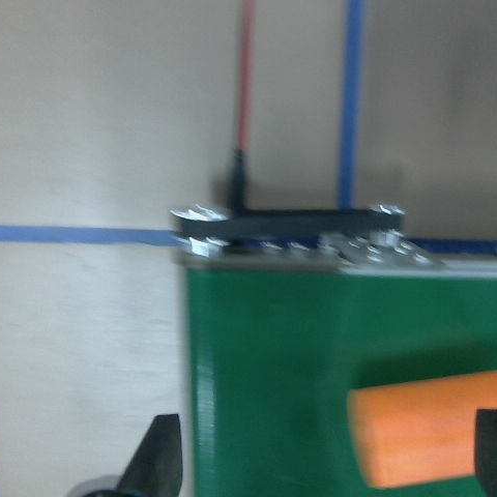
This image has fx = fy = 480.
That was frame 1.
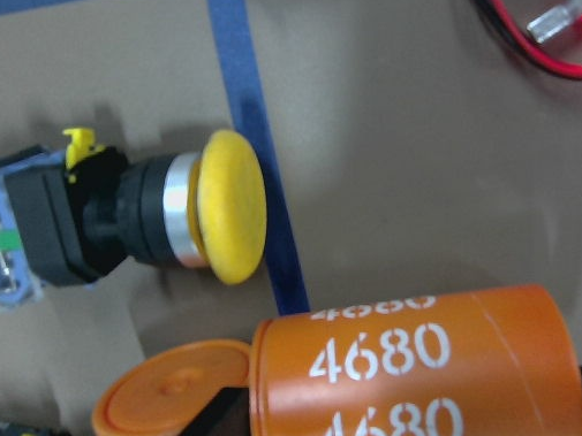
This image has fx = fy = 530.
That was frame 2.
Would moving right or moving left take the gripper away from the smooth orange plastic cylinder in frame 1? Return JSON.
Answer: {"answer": "left"}
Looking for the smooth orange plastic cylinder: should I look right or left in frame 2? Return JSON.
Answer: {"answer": "right"}
